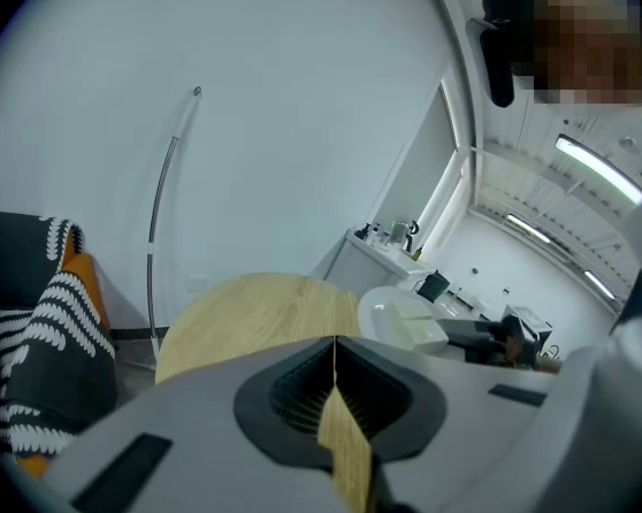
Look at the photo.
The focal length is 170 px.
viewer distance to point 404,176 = 1449mm.
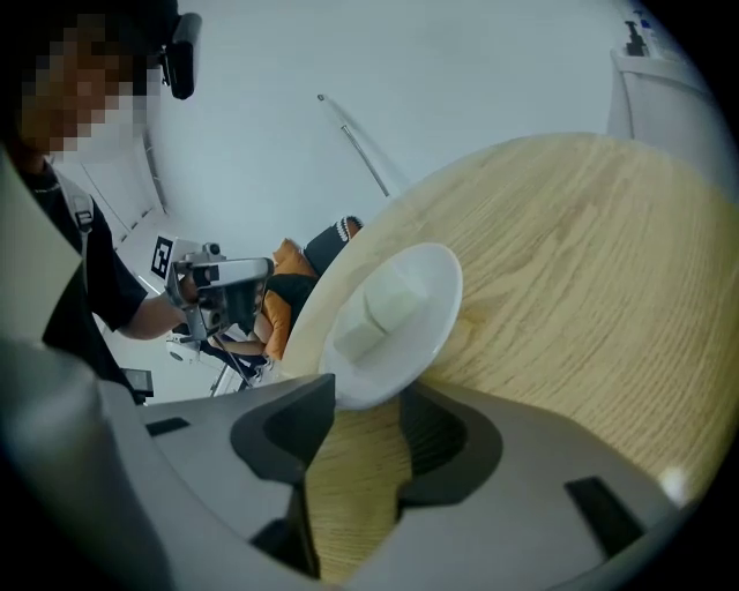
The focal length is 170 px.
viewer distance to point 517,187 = 137mm.
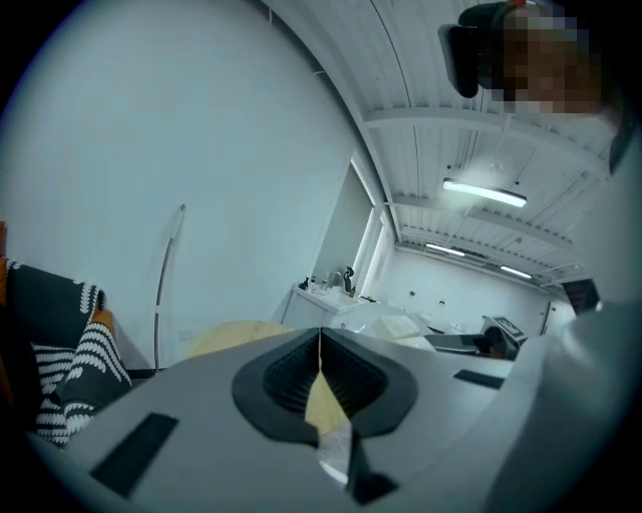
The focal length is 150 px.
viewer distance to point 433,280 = 4346mm.
